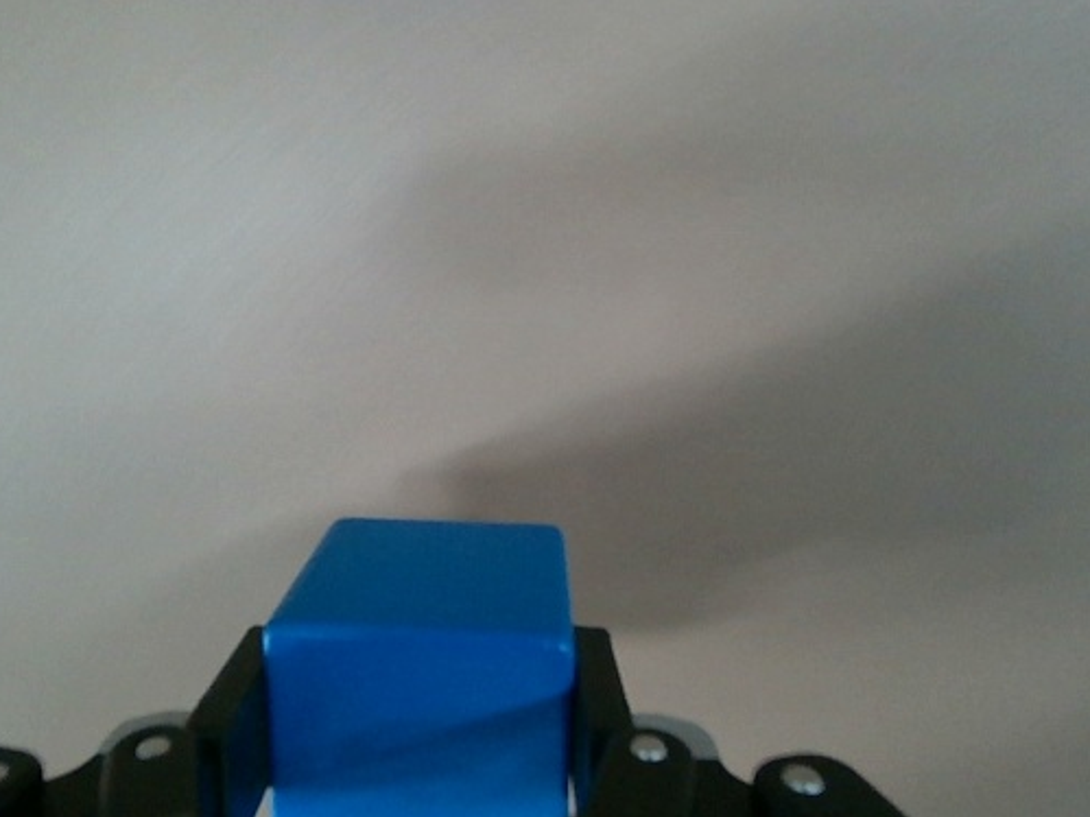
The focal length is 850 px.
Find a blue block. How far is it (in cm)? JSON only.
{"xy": [422, 636], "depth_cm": 12.6}
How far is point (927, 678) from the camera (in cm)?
22.5
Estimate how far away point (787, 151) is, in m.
0.20
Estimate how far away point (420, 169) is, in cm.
20.5
